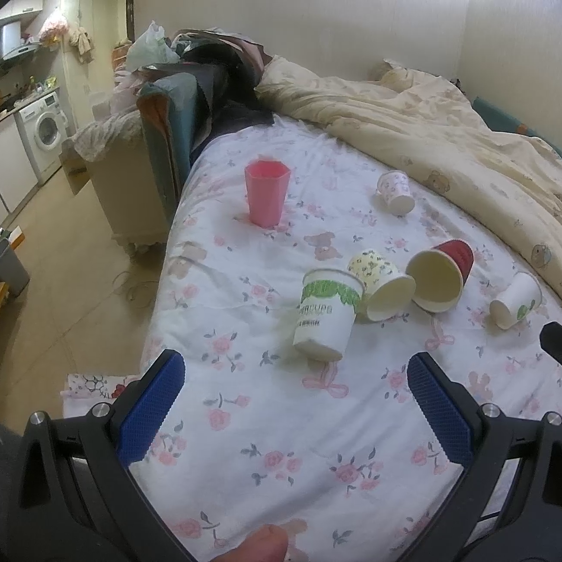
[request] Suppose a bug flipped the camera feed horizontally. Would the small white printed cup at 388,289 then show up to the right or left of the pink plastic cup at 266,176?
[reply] left
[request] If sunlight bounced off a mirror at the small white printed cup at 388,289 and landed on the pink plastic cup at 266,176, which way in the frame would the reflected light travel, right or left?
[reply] left
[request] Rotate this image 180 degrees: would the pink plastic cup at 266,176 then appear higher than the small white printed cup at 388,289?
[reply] no
